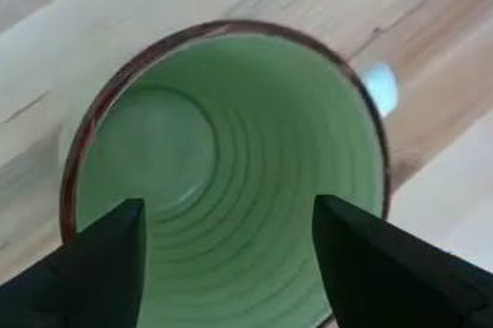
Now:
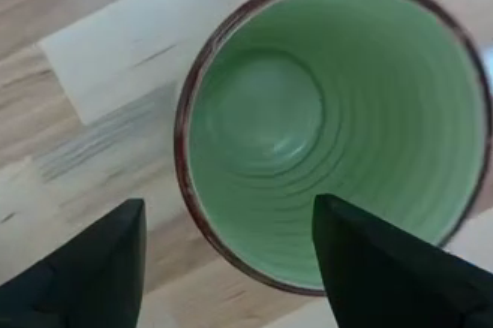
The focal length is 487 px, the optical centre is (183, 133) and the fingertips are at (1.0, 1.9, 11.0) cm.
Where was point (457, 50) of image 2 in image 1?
[345, 85]
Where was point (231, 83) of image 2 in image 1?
[114, 128]
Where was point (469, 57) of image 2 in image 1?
[357, 91]
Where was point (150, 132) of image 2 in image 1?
[33, 194]
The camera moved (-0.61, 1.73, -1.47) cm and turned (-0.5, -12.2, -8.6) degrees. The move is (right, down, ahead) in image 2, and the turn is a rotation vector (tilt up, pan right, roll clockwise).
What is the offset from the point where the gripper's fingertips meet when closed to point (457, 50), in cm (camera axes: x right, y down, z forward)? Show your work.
Match in image 1: (345, 85)
Lens distortion: small
With the camera's turn undone = (345, 85) rotated by (0.5, 12.2, 8.6) degrees = (477, 111)
Parallax in y = 111 - 50 = 61 px
Pixels from centre = 111 - 133 = -22 px
Depth = (focal length · move down - pixels from centre · move ahead) / parallax = (487 · 1.73 - (-22) · (-1.47)) / 61 = (842.51 - 32.34) / 61 = 810.17 / 61 = 13.3 cm
Right of the camera = (x - centre x) · depth / focal length = (457 - 183) · 13.3 / 487 = 7.5 cm
Down from the camera = (y - centre y) · depth / focal length = (50 - 133) · 13.3 / 487 = -2.3 cm
Offset = (right, down, depth) - fingertips = (7.5, -2.3, 13.3) - (1.0, 1.9, 11.0) = (6.5, -4.2, 2.3) cm
Between the fingers? no
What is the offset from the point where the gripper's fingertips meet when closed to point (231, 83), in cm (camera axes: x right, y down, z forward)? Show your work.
Match in image 1: (114, 128)
Lens distortion: small
With the camera's turn undone = (114, 128) rotated by (0.5, 12.2, 8.6) degrees = (220, 121)
Parallax in y = 121 - 83 = 38 px
Pixels from centre = 121 - 133 = -12 px
Depth = (focal length · move down - pixels from centre · move ahead) / parallax = (487 · 1.73 - (-12) · (-1.47)) / 38 = (842.51 - 17.64) / 38 = 824.87 / 38 = 21.7 cm
Right of the camera = (x - centre x) · depth / focal length = (231 - 183) · 21.7 / 487 = 2.1 cm
Down from the camera = (y - centre y) · depth / focal length = (83 - 133) · 21.7 / 487 = -2.2 cm
Offset = (right, down, depth) - fingertips = (2.1, -2.2, 21.7) - (1.0, 1.9, 11.0) = (1.1, -4.1, 10.7) cm
Between the fingers? no
